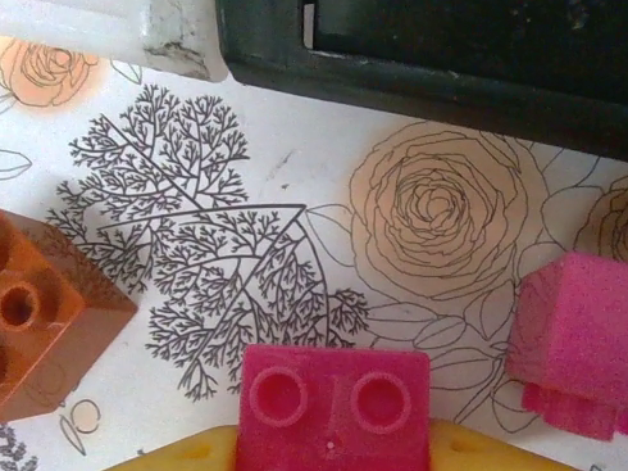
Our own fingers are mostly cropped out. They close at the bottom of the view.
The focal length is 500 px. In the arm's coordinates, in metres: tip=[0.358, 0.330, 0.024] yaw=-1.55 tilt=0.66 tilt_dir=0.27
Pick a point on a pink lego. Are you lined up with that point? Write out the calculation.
Pink lego: pixel (333, 430)
Where the gripper would land if lowered vertically: (327, 451)
Error right in the image ≈ 0.003 m
Error up in the image ≈ 0.005 m
Image right, in the arm's axes = (cos(yaw), sin(yaw)) = (cos(-1.55), sin(-1.55)) = (0.021, -1.000)
Image up, in the arm's axes = (-sin(yaw), cos(yaw)) = (1.000, 0.021)
Move = error right × image right + error up × image up = 0.003 × (0.021, -1.000) + 0.005 × (1.000, 0.021) = (0.005, -0.003) m
New position = tip + move = (0.358, 0.330) + (0.005, -0.003) = (0.363, 0.327) m
Distance to move = √(0.005² + (-0.003)²) = 0.006 m
Lined up (within 0.02 m)? 0.006 < 0.02, so yes
